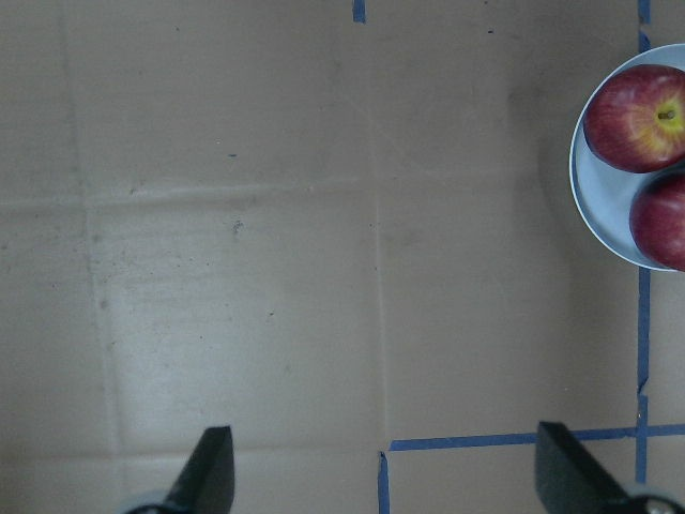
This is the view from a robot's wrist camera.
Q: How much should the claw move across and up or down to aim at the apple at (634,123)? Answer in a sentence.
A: To aim the arm at the apple at (634,123), jog it 19.2 centimetres to the right and 13.0 centimetres up.
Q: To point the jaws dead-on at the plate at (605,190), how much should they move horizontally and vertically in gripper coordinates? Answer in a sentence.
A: To center the plate at (605,190) on the tool axis, the gripper moves 20.6 centimetres to the right and 8.5 centimetres up.
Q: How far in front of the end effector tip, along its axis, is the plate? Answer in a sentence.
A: Ignoring sideways offset, the plate is ahead of the fingertips along the gripper's axis by 26.8 centimetres.
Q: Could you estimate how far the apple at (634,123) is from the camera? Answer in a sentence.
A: From the viewpoint of this photo, the apple at (634,123) is 35.1 centimetres away.
